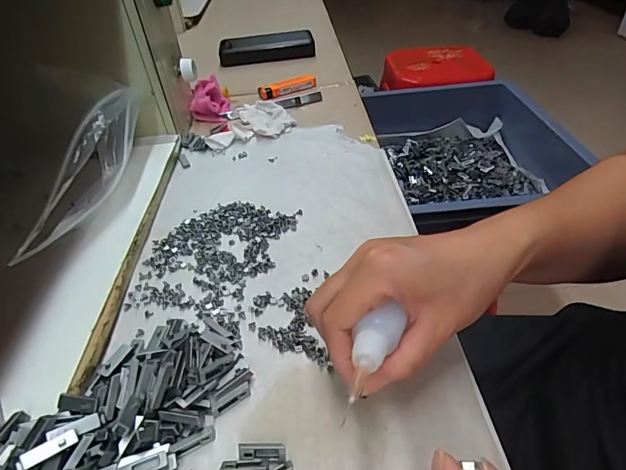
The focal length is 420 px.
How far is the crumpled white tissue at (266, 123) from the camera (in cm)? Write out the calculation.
Edges: (228, 126), (295, 120)
Actual size ≈ 8.0 cm
Apparent size = √((295 - 228)² + (126 - 120)²) = 67 px
Depth = focal length × actual size / apparent size = 420 × 8.0 / 67 = 50.1 cm
